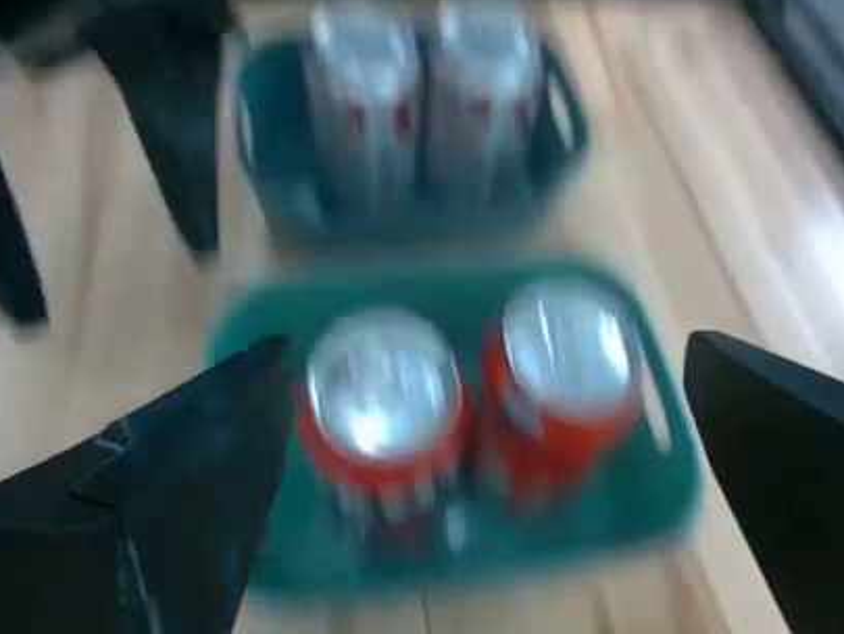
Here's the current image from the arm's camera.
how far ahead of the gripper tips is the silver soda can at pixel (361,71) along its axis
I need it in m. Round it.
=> 0.28 metres
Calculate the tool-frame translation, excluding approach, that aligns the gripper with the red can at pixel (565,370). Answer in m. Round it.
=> 0.03 metres to the right, then 0.07 metres down
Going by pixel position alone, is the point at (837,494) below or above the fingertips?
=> Below
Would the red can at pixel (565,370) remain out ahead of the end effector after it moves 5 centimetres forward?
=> Yep
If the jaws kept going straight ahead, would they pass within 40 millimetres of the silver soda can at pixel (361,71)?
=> Nope
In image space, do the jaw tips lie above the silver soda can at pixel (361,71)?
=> Nope
